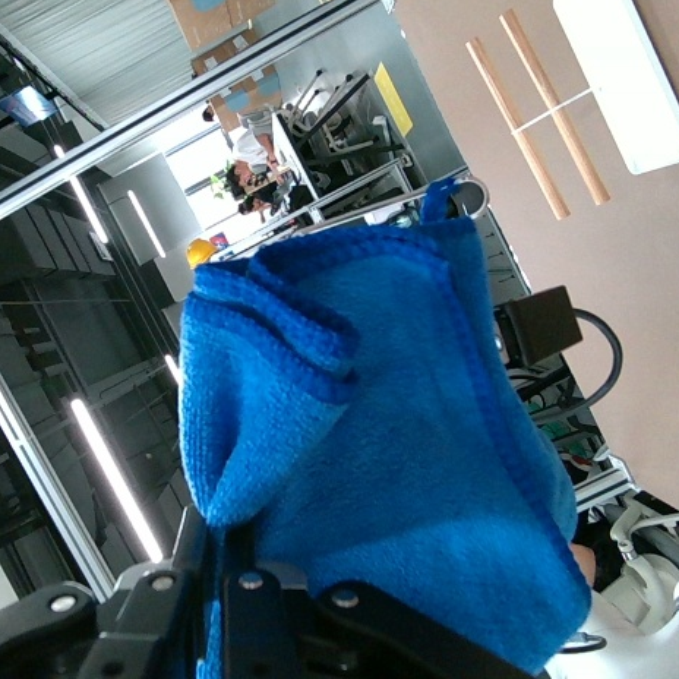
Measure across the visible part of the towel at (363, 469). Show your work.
Actual size ≈ 8.7 cm
Endpoints: (208, 524), (528, 412)
Size in the image = sqrt((528 - 208)^2 + (524 - 412)^2) = 339 px
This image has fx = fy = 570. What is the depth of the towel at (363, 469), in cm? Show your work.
Depth = focal length * actual size / size in the image = 570 * 8.7 / 339 = 14.6 cm
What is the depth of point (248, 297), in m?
0.131
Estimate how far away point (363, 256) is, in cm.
14.0
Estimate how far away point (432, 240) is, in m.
0.140
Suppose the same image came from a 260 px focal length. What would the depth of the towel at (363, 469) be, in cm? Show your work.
Depth = focal length * actual size / size in the image = 260 * 8.7 / 339 = 6.7 cm
